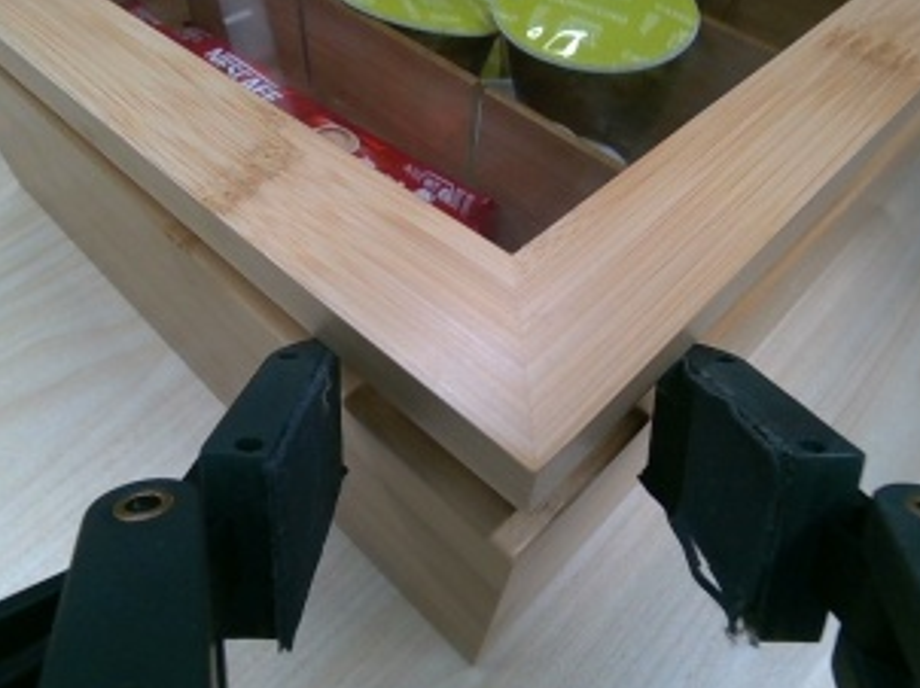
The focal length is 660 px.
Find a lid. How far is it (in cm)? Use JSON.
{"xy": [589, 28], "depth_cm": 16.5}
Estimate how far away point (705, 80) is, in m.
0.185
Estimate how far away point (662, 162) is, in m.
0.098
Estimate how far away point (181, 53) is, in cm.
12.2
